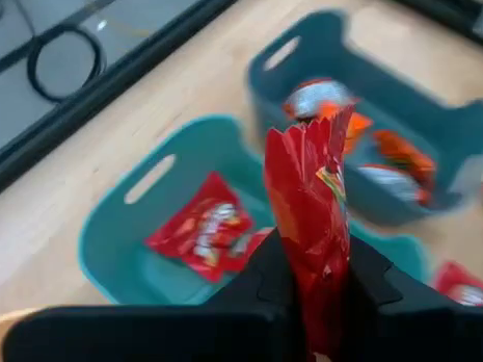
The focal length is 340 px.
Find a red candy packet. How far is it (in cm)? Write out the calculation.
Pixel: (305, 149)
Edge pixels: (279, 232), (348, 234)
Span in pixels = √((348 − 279)² + (234 − 232)²) = 69 px
Real span ≈ 1.6 cm
Distance = focal length × real span ÷ span in pixels = 340 × 1.6 ÷ 69 = 7.9 cm
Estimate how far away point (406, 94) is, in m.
0.339
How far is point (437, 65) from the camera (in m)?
0.421
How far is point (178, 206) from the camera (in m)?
0.279
